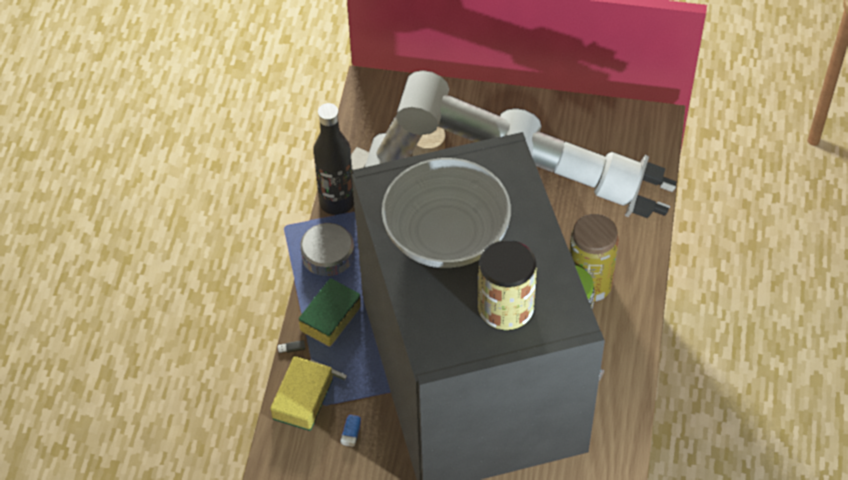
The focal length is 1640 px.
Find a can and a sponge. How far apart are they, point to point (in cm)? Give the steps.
Can: pixel (327, 249), depth ≈ 259.8 cm
Sponge: pixel (330, 312), depth ≈ 252.9 cm
Gap in the image plane ≈ 9.7 cm
Depth gap = 259.8 - 252.9 = 6.9 cm
Straight-line distance = √(gap in the image plane² + depth gap²) = √(9.7² + 6.9²) = 11.9 cm
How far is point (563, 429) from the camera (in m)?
2.341
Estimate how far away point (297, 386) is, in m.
2.456
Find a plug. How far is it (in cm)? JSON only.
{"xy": [292, 347], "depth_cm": 252.9}
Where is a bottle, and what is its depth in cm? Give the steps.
Position in the image: (333, 164)
Opposite edges: (314, 161), (351, 157)
Size in pixels = √((351 - 314)² + (161 - 157)²) = 37 px
Physical size ≈ 5.8 cm
Distance from the camera = focal length × physical size / size in pixels = 1640 × 5.8 / 37 = 257.1 cm
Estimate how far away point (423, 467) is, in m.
2.320
